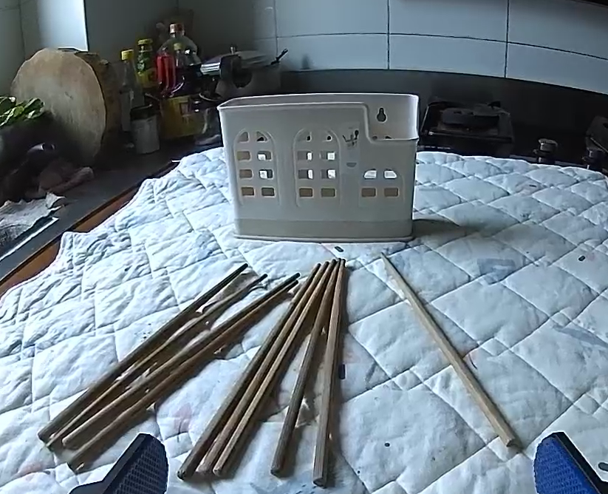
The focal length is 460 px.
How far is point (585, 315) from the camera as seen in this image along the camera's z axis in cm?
32.3

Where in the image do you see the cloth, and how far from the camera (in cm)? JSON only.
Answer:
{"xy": [568, 324], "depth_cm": 31.6}

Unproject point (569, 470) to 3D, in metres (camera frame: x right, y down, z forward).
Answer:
(0.057, 0.047, 0.077)

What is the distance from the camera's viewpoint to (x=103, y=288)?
0.424 metres

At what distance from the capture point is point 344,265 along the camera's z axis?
1.352 feet

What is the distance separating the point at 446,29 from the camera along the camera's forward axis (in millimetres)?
1106

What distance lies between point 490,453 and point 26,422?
30.7 centimetres

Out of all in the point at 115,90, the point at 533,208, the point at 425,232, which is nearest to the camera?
the point at 425,232

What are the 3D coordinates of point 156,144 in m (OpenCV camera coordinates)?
(-0.343, -0.244, 1.009)

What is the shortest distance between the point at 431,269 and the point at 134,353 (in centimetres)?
26.4

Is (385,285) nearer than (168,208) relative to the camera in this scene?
Yes

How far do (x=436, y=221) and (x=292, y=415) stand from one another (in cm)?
31.5

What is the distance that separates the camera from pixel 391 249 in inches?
17.30

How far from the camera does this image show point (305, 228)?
463 mm

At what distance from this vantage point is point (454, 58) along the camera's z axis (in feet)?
3.728

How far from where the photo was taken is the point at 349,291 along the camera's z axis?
376 millimetres

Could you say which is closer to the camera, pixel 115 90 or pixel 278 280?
pixel 278 280

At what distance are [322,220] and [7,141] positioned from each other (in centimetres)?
71.2
